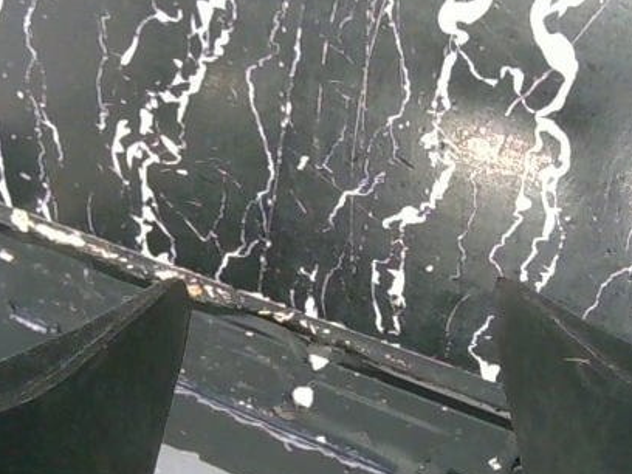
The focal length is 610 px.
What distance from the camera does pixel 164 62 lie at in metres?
0.334

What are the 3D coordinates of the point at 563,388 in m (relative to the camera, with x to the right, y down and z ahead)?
(0.042, 0.026, 0.102)

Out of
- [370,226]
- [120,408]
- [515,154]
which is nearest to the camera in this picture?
[120,408]

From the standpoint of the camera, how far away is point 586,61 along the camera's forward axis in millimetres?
252

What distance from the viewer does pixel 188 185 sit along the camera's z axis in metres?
0.358

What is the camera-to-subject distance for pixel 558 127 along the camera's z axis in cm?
26.7

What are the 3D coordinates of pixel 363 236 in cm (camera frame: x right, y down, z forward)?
(2.5, -0.1, 32.5)

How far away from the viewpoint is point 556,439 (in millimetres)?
105

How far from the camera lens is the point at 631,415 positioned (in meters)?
0.078

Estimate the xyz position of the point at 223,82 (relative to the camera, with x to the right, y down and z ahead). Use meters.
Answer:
(-0.049, -0.082, 0.324)

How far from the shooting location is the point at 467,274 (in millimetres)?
310

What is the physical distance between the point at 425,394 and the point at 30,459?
11.64 inches

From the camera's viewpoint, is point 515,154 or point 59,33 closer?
point 515,154

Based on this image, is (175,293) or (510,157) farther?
(510,157)

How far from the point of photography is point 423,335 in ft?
1.093

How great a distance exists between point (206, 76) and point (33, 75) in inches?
4.84

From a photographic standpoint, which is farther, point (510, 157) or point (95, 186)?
point (95, 186)

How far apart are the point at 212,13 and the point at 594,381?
27.8 centimetres

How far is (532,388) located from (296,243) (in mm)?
232

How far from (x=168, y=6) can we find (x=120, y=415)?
0.265 m

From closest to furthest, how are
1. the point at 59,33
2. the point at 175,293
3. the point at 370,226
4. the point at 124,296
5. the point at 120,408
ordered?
the point at 120,408
the point at 175,293
the point at 370,226
the point at 59,33
the point at 124,296

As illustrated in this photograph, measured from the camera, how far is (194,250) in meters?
0.373

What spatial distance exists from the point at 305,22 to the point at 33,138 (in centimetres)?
20.4
